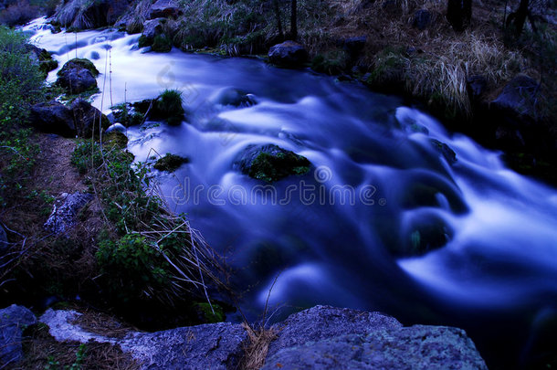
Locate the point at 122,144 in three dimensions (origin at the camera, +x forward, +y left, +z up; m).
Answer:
(5.76, 2.57, 0.66)

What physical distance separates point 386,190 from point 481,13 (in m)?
7.43

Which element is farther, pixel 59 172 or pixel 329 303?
pixel 59 172

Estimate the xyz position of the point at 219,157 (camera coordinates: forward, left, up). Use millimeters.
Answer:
(5840, 987, 459)

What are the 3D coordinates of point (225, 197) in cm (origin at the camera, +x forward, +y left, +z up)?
(507, 78, -19)

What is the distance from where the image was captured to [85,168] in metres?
4.42

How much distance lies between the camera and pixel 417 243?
4281 millimetres

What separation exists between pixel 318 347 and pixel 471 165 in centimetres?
526

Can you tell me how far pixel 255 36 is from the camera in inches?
406

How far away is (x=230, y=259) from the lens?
397 cm

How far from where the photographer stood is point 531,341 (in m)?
3.24

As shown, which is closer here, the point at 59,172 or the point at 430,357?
the point at 430,357

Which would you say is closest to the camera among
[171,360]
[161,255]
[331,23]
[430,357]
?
[430,357]

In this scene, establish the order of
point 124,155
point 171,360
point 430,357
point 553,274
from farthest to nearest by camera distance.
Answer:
point 124,155, point 553,274, point 171,360, point 430,357

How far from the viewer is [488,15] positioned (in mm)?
9242

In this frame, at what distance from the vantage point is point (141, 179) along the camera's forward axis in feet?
13.7

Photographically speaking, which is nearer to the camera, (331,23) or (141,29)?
(331,23)

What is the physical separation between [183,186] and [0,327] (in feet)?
10.0

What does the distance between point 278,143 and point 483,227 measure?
3.31 metres

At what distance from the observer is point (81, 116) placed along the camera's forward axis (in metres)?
5.66

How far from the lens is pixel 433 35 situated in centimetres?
885

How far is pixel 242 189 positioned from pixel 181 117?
2.58 metres

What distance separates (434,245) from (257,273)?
2.19 metres
